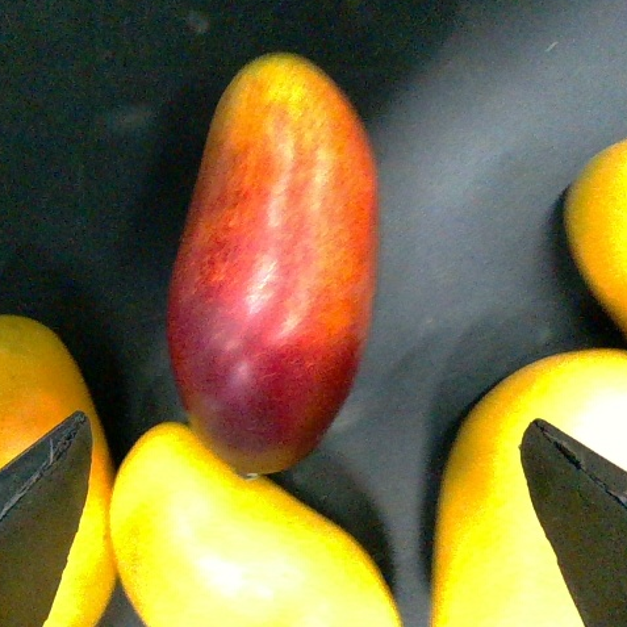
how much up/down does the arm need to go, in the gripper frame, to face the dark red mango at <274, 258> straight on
Up: 0.7 inches.
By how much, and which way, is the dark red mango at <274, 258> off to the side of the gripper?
Left: 0.2 inches.
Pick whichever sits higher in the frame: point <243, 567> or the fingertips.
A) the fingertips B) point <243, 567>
A
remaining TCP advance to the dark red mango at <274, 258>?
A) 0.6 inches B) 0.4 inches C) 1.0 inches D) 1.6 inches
D
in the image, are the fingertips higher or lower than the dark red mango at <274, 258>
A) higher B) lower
B
